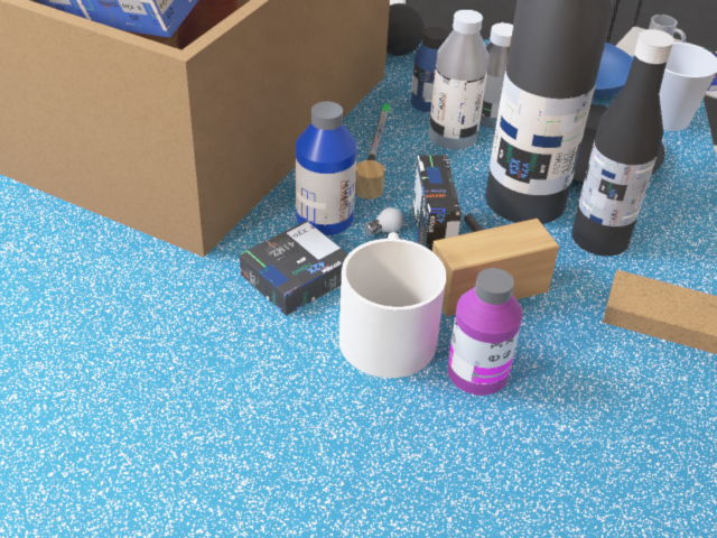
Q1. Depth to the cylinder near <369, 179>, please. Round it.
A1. 100 cm

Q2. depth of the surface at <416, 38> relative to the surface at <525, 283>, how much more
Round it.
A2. 31 cm

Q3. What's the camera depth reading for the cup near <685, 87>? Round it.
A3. 109 cm

